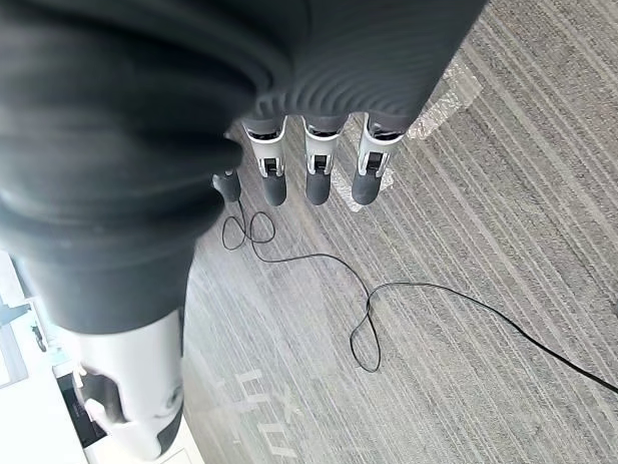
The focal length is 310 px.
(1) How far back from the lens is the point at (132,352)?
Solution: 8 centimetres or so.
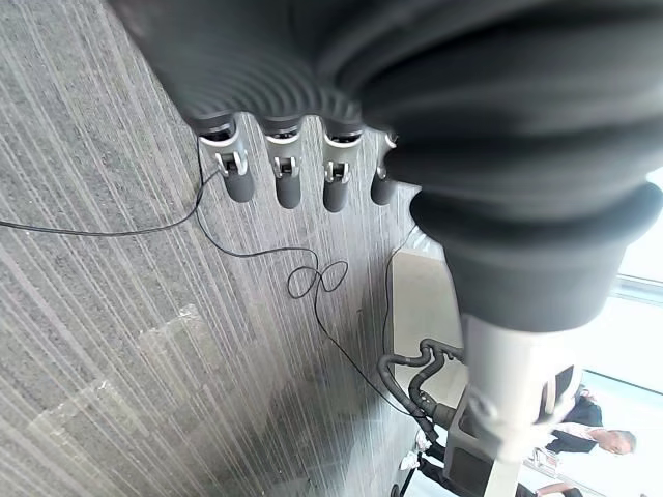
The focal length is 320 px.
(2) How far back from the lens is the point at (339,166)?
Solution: 14 centimetres or so.
